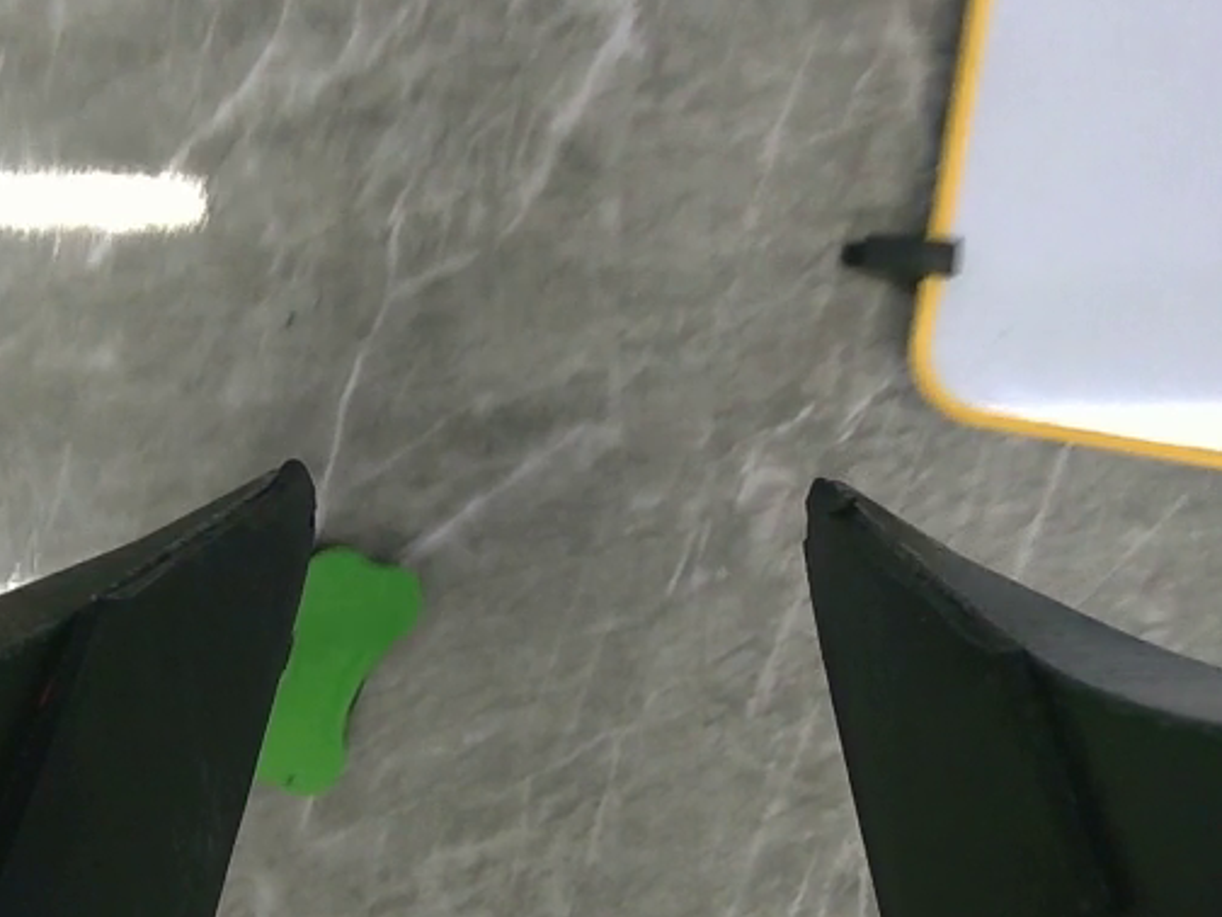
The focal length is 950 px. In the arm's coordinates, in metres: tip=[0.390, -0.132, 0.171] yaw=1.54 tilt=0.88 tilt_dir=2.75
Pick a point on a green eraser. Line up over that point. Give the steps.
Green eraser: at (362, 602)
Where the gripper would land: (377, 405)
Gap right in the picture ≈ -0.007 m
Gap up in the picture ≈ -0.057 m
Picture right, in the arm's axes = (cos(yaw), sin(yaw)) = (cos(1.54), sin(1.54)) = (0.031, 1.000)
Picture up, in the arm's axes = (-sin(yaw), cos(yaw)) = (-1.000, 0.031)
Move = gap right · picture right + gap up · picture up = -0.007 · (0.031, 1.000) + (-0.057) · (-1.000, 0.031) = (0.057, -0.009) m
Goal = tip + move = (0.390, -0.132) + (0.057, -0.009) = (0.447, -0.141) m
Distance to move = √(0.057² + (-0.009)²) = 0.058 m
Lined up already (within 0.02 m)? 0.058 ≥ 0.02, so no
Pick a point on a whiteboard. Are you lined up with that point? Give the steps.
Whiteboard: at (1155, 195)
Where the gripper would land: (377, 405)
Gap right in the picture ≈ 0.226 m
Gap up in the picture ≈ 0.069 m
Picture right, in the arm's axes = (cos(yaw), sin(yaw)) = (cos(1.54), sin(1.54)) = (0.031, 1.000)
Picture up, in the arm's axes = (-sin(yaw), cos(yaw)) = (-1.000, 0.031)
Move = gap right · picture right + gap up · picture up = 0.226 · (0.031, 1.000) + 0.069 · (-1.000, 0.031) = (-0.062, 0.228) m
Goal = tip + move = (0.390, -0.132) + (-0.062, 0.228) = (0.328, 0.096) m
Distance to move = √((-0.062)² + 0.228²) = 0.236 m
Lined up (within 0.02 m)? 0.236 ≥ 0.02, so no
